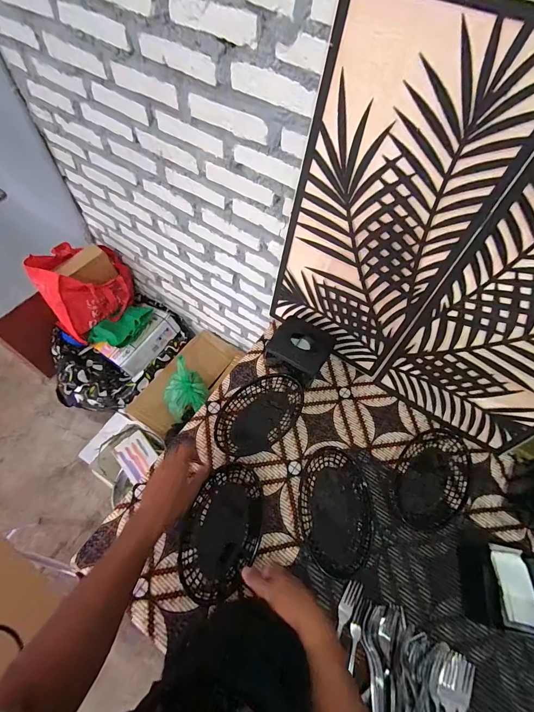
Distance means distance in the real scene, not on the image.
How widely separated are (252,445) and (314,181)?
0.52 metres

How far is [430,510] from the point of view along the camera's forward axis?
63.3cm

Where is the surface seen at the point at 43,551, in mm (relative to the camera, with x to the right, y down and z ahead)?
(-895, 782, 1301)

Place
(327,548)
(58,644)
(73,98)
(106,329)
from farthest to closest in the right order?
(106,329) → (73,98) → (327,548) → (58,644)

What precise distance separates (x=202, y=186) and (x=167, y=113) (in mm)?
163

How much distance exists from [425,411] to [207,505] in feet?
1.69

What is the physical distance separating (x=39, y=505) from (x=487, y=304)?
1.73m

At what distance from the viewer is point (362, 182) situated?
532 millimetres

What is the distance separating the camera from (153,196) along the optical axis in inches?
39.29

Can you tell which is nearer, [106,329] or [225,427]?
[225,427]

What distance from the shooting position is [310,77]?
51.2 cm

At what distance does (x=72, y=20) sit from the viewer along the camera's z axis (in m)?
0.71

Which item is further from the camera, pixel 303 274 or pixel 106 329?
pixel 106 329

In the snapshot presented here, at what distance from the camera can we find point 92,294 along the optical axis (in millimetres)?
1344

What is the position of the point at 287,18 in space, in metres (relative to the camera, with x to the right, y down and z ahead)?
(0.030, -0.489, 0.472)

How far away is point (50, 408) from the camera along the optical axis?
1636mm

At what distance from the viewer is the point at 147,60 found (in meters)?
0.67

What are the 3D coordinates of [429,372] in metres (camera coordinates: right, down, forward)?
(0.341, 0.034, 0.681)

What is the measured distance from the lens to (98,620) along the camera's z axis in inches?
15.64

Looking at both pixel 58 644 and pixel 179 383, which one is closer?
pixel 58 644

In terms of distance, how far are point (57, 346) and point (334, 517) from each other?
1.45m

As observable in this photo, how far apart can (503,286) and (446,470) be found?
0.38 meters

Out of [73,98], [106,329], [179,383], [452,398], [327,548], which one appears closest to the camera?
[327,548]
